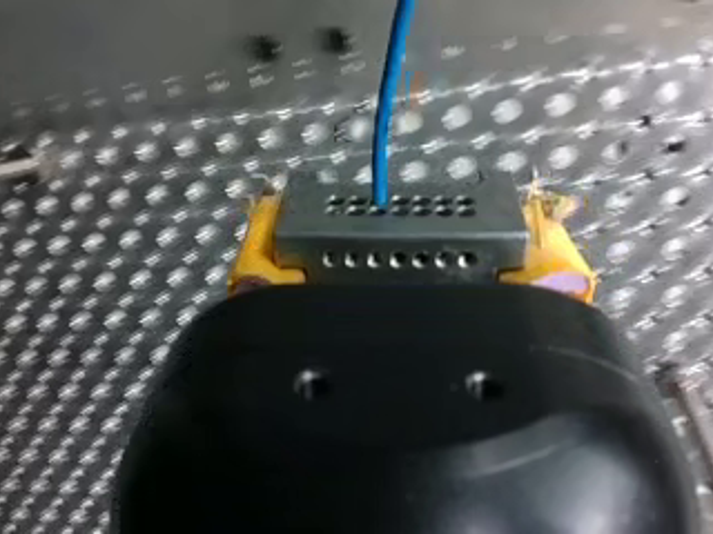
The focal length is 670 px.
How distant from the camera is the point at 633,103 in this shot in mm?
250

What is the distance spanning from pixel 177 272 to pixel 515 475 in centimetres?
27.5

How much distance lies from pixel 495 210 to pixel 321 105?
0.551 ft

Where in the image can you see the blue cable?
[391, 105]

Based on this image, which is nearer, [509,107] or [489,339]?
[489,339]

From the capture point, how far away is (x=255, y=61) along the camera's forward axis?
28.1cm

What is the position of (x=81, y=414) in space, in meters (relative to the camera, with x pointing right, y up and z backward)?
(-0.148, -0.080, -0.364)

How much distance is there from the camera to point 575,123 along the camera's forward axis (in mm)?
257

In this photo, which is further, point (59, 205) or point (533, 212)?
point (59, 205)

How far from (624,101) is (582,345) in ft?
0.65

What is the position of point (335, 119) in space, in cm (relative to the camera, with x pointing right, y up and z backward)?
(-0.9, 6.2, -28.0)

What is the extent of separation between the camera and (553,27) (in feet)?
0.82

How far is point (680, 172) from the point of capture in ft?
0.83

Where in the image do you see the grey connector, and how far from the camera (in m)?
[404, 223], 0.126 m

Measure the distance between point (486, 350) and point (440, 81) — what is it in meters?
0.20

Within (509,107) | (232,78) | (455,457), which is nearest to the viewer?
(455,457)

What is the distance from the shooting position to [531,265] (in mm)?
124

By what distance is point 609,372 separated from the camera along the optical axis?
0.261ft

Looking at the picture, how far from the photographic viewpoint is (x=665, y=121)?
249 mm
